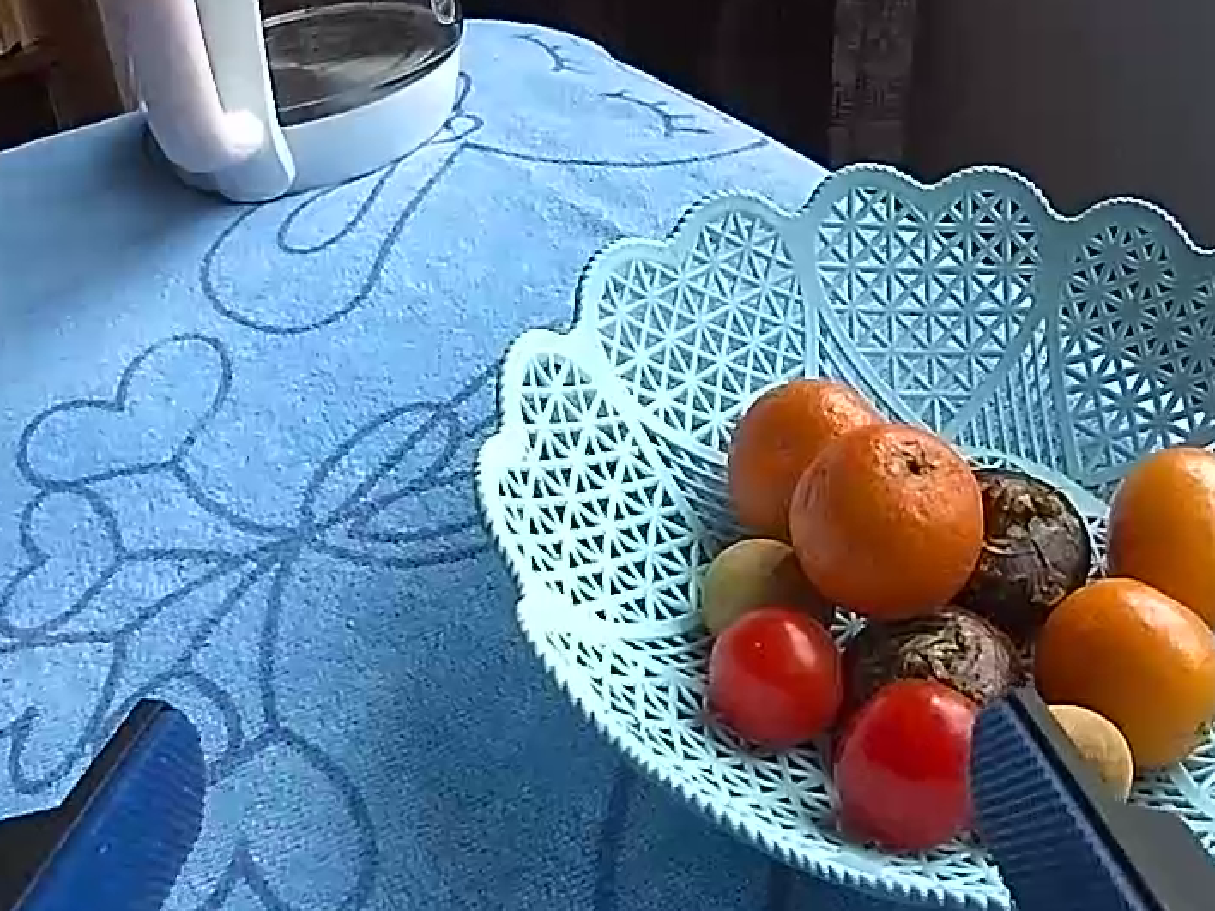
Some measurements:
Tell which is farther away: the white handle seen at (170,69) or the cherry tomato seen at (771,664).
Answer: white handle
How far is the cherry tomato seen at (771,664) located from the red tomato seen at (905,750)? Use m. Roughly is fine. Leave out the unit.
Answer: 0.03
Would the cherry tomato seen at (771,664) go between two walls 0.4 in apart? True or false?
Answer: False
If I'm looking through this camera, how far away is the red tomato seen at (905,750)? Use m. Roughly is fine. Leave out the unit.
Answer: 0.16
